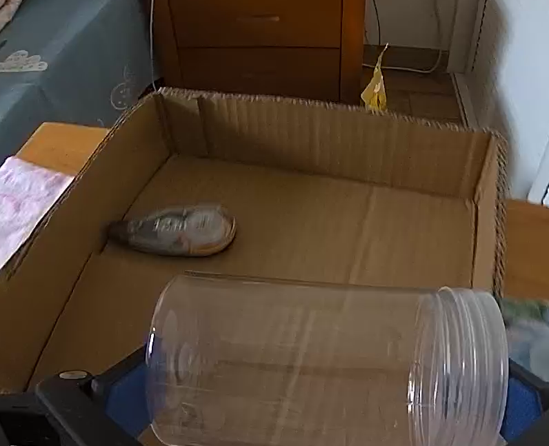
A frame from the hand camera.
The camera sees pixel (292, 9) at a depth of 1015 mm.
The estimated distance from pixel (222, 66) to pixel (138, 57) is 197 mm.
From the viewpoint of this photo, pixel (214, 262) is 330 mm away.
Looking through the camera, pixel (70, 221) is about 307 mm away.
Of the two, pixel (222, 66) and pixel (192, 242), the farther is pixel (222, 66).
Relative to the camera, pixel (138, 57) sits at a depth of 1068 mm.
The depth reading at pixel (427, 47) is 1444 mm.
